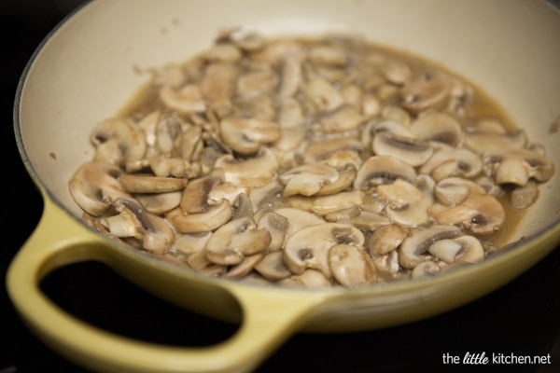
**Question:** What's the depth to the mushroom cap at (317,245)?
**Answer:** 0.441 meters

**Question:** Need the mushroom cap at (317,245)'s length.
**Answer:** 0.037 meters

